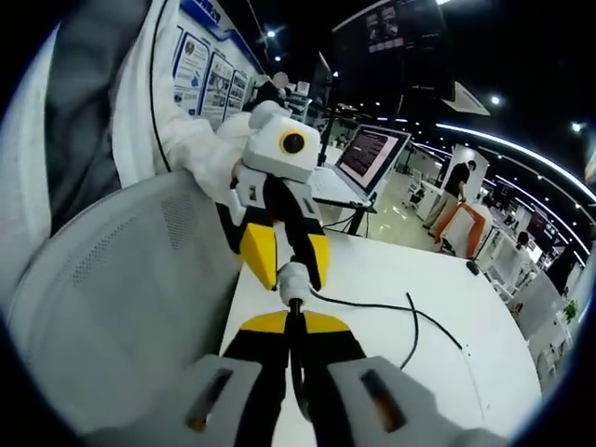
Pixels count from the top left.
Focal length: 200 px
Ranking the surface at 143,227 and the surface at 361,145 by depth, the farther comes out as the surface at 361,145.
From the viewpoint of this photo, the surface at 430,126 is three hundred ninety-six centimetres away.
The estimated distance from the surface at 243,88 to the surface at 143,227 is four hundred six centimetres.
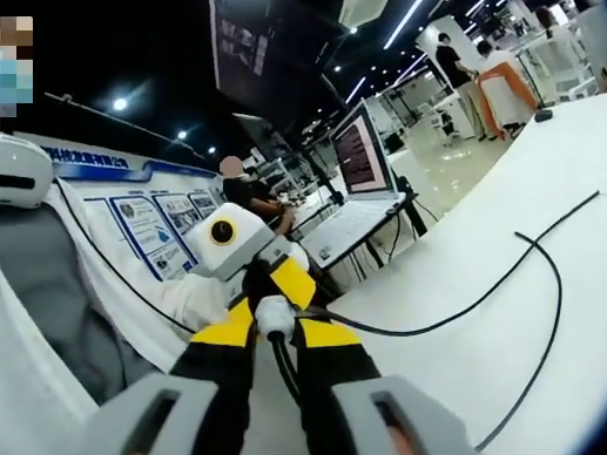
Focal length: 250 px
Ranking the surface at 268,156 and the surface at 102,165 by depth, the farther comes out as the surface at 102,165.
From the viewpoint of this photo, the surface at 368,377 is seven centimetres away.
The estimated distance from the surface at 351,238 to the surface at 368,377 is fifty-one centimetres.
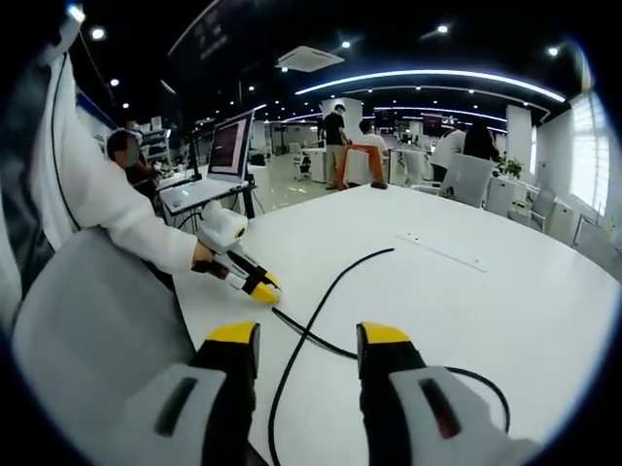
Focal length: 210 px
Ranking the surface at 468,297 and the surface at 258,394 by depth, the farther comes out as the surface at 468,297.
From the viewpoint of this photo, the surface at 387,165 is three hundred thirty-five centimetres away.
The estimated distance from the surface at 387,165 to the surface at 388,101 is three hundred thirteen centimetres.
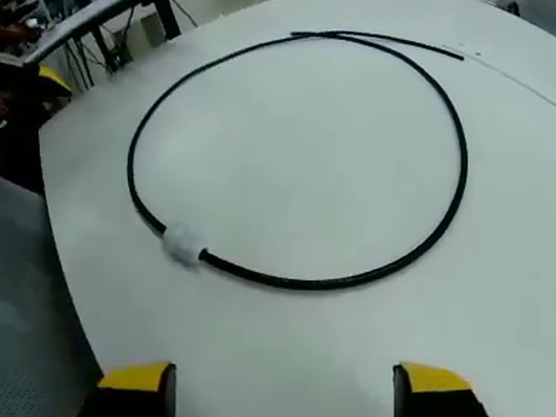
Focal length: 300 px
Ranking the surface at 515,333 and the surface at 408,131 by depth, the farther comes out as the surface at 408,131.
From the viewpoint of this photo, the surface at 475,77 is thirty-one centimetres away.
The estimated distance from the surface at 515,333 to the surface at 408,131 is nineteen centimetres.
